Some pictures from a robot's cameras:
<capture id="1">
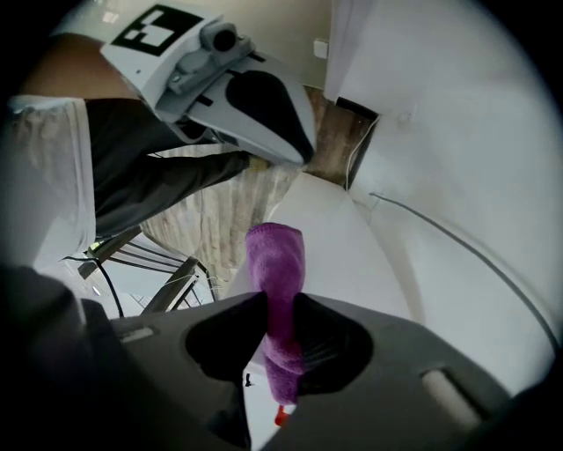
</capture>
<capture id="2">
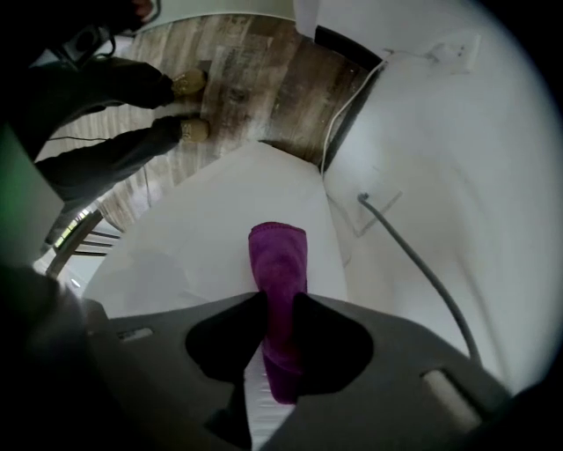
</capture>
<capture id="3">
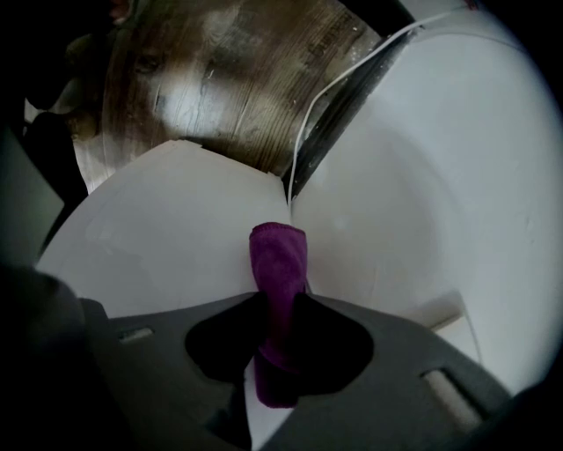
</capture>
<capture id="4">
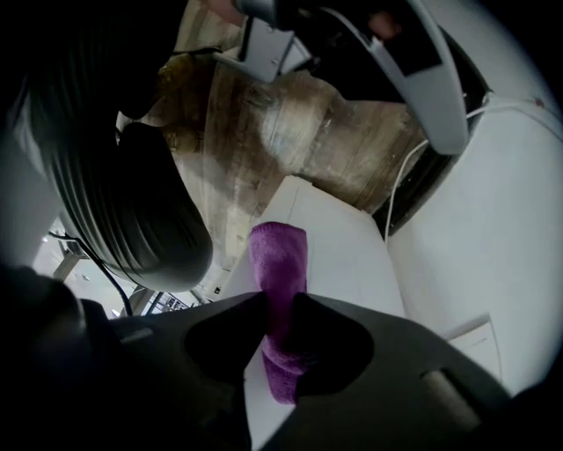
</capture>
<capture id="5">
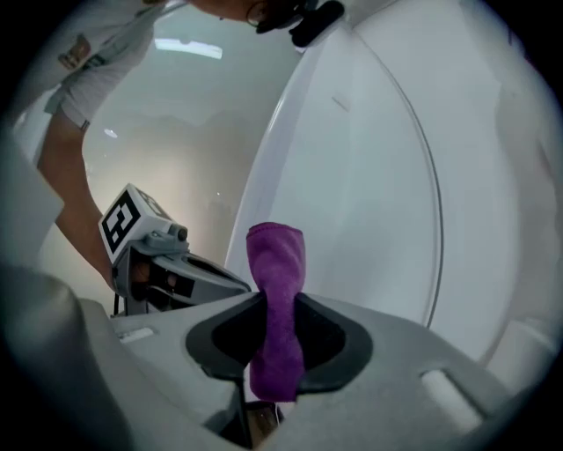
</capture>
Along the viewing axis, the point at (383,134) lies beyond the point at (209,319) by 0.265 meters.
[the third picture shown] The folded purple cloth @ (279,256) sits 0.109 meters from the camera.
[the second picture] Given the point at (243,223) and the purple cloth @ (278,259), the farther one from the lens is the point at (243,223).
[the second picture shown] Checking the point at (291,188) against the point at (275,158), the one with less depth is the point at (291,188).
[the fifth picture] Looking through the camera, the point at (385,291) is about 0.239 meters away.
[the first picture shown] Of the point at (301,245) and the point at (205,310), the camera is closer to the point at (205,310).
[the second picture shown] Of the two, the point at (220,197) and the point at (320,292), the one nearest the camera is the point at (320,292).
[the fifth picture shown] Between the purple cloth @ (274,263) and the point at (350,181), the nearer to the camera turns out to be the purple cloth @ (274,263).
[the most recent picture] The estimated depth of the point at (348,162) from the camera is 0.411 meters.
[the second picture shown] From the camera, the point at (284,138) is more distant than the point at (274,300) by 0.375 meters.
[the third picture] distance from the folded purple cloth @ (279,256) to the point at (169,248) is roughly 0.106 meters
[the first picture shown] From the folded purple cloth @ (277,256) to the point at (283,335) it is 0.065 meters.
